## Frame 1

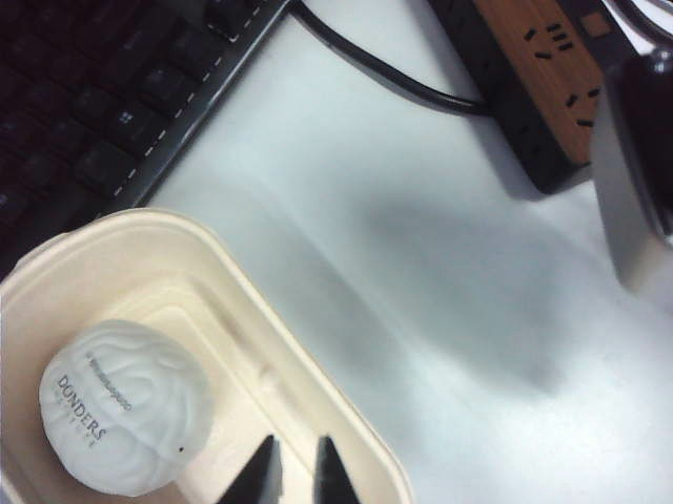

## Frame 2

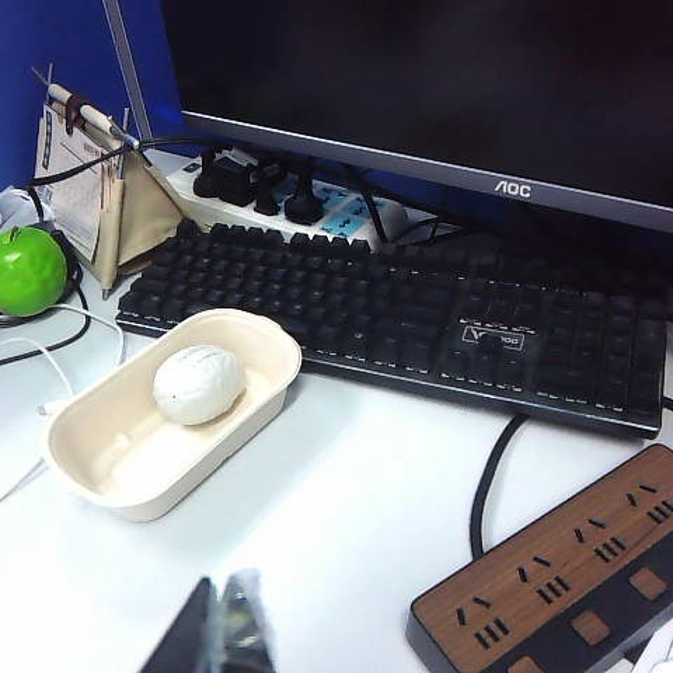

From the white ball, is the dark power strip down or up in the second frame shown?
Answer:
Down
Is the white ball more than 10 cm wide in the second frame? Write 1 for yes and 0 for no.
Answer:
0
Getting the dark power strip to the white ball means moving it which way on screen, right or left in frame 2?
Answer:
Left
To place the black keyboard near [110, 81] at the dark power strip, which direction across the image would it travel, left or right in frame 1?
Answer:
Right
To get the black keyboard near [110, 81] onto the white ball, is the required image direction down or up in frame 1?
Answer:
Down
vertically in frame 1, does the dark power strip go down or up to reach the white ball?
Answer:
Down
